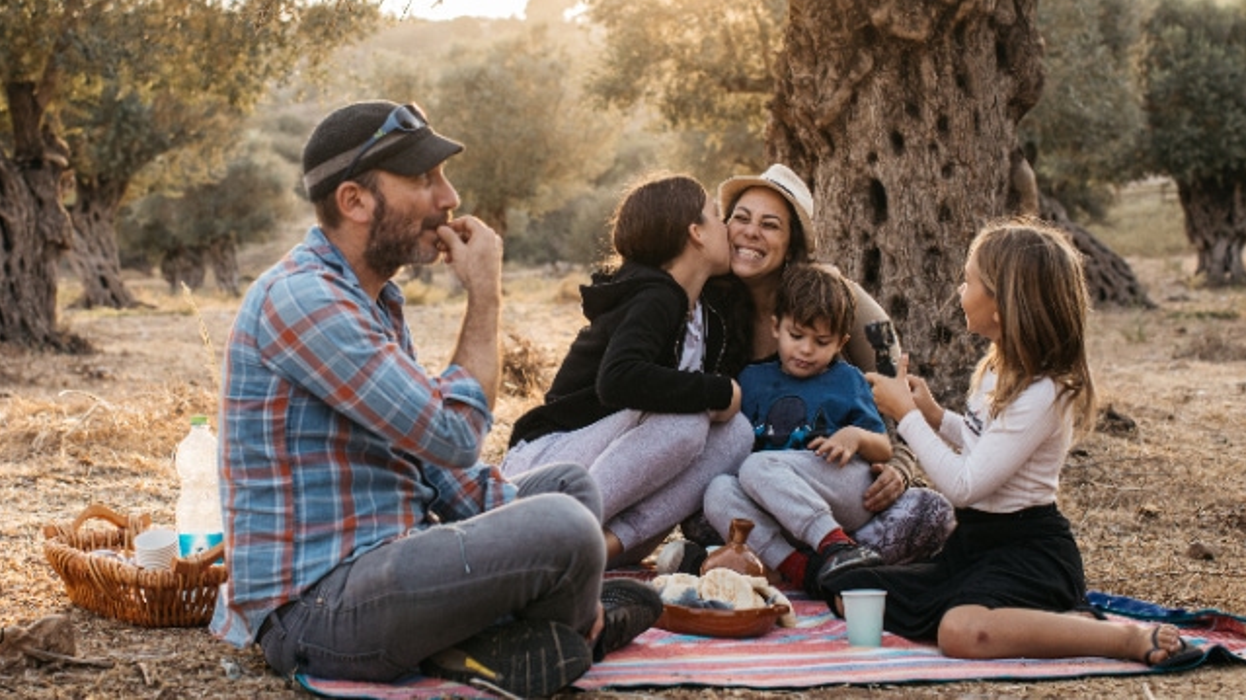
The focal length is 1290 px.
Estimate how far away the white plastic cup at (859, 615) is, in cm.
380.0
